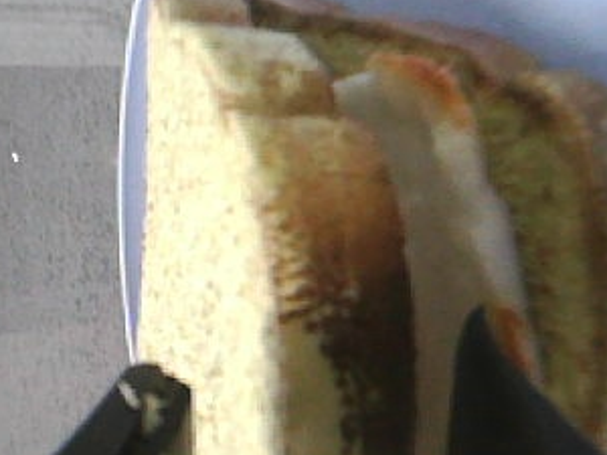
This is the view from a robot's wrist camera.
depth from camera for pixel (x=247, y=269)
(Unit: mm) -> 133 mm
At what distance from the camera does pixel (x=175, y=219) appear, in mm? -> 170 mm
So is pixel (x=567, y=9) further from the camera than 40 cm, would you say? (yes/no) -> no
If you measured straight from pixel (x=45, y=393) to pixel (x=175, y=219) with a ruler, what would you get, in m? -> 0.366 m
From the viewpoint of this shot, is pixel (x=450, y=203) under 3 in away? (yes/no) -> no
